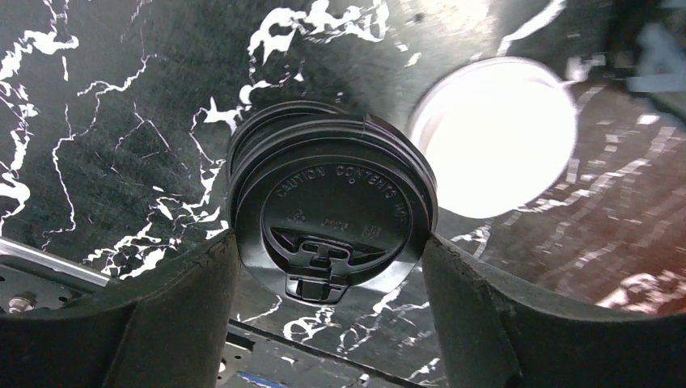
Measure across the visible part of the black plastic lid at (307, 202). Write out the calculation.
Actual size ≈ 8.0 cm
Opposite edges: (229, 204), (436, 200)
Size in the image = √((436 - 229)² + (204 - 200)²) = 207 px
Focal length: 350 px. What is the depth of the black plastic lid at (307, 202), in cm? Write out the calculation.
Distance = focal length · actual size / size in the image = 350 · 8.0 / 207 = 13.5 cm
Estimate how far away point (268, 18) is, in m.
0.158
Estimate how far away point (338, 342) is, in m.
0.303
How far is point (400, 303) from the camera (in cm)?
27.6
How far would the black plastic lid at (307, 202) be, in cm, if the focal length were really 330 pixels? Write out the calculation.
Distance = focal length · actual size / size in the image = 330 · 8.0 / 207 = 12.8 cm
